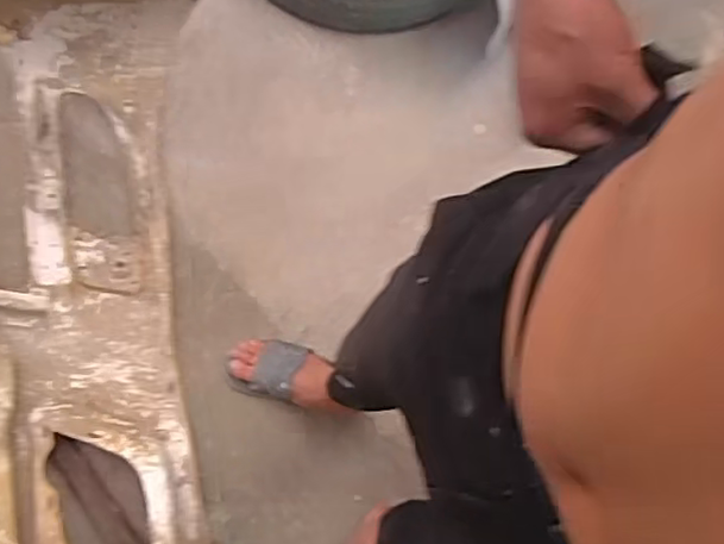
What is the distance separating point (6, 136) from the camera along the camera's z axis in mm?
1287

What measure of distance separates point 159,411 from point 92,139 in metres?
0.518

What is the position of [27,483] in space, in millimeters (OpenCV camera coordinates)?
(-544, 345, 1124)

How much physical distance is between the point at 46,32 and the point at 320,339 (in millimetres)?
739

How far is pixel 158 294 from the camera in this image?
1.309 meters

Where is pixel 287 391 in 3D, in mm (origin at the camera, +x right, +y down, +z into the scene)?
(-133, 208, 1286)

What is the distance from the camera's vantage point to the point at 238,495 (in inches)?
48.64

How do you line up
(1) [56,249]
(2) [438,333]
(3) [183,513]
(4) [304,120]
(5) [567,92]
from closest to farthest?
(5) [567,92] → (2) [438,333] → (3) [183,513] → (1) [56,249] → (4) [304,120]

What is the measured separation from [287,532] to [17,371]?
1.773 ft

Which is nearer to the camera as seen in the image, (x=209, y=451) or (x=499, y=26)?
(x=209, y=451)

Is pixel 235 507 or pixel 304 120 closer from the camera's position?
pixel 235 507

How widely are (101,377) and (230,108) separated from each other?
0.561 m

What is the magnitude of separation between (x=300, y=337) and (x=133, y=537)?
18.14 inches

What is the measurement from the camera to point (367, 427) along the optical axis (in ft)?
4.442

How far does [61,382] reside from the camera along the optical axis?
1.217m

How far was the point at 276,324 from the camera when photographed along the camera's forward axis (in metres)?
1.361

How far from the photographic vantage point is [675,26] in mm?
1679

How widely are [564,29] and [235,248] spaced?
3.333 feet

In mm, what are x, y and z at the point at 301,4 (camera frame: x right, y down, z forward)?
(-120, -490, 1432)

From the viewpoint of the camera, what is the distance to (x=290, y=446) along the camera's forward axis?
1.307 meters

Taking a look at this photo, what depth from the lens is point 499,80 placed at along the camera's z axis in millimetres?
1454

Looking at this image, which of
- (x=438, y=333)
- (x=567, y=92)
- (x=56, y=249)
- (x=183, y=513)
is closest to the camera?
(x=567, y=92)

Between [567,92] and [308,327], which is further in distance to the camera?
[308,327]
